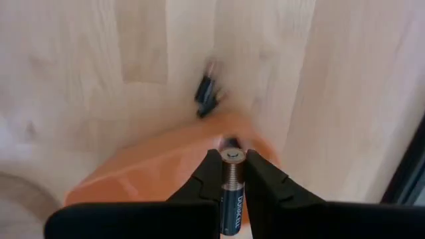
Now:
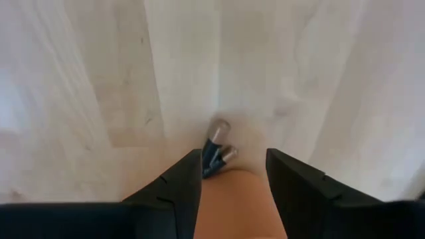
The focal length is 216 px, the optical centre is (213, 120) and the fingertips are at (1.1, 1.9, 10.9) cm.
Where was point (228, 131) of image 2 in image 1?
[221, 69]
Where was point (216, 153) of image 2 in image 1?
[210, 87]
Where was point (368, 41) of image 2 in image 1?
out of view
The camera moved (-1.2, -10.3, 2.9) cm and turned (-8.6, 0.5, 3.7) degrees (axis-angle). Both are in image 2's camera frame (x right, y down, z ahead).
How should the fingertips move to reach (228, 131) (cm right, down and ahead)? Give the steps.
Same point in image 1: (221, 69)
Lens distortion: small
With the camera's turn undone = (221, 69) rotated by (8.6, -0.5, -3.7) degrees = (215, 33)
Disparity in y = 33 - 131 = -98 px
Pixels from centre = 33 - 120 = -87 px
Depth = (focal length * move down - pixels from centre * move ahead) / disparity = (216 * (-10.3) - (-87) * 2.9) / (-98) = (-2224.8 - (-252.3)) / (-98) = -1972.5 / (-98) = 20.1 cm
Right of the camera = (x - centre x) * depth / focal length = (228 - 213) * 20.1 / 216 = 1.4 cm
Down from the camera = (y - centre y) * depth / focal length = (131 - 120) * 20.1 / 216 = 1.0 cm
From the fingertips = (right, down, depth) - fingertips = (1.4, 1.0, 20.1) - (1.1, 1.9, 10.9) = (0.3, -0.9, 9.2) cm
Is that point where the fingertips would close? no
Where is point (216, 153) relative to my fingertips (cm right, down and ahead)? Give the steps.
Same point in image 1: (210, 87)
Lens distortion: small
With the camera's turn undone = (210, 87) rotated by (8.6, -0.5, -3.7) degrees = (205, 53)
Disparity in y = 53 - 153 = -100 px
Pixels from centre = 53 - 120 = -67 px
Depth = (focal length * move down - pixels from centre * move ahead) / disparity = (216 * (-10.3) - (-67) * 2.9) / (-100) = (-2224.8 - (-194.3)) / (-100) = -2030.5 / (-100) = 20.3 cm
Right of the camera = (x - centre x) * depth / focal length = (216 - 213) * 20.3 / 216 = 0.3 cm
Down from the camera = (y - centre y) * depth / focal length = (153 - 120) * 20.3 / 216 = 3.1 cm
From the fingertips = (right, down, depth) - fingertips = (0.3, 3.1, 20.3) - (1.1, 1.9, 10.9) = (-0.8, 1.2, 9.4) cm
Is that point where the fingertips would close? no
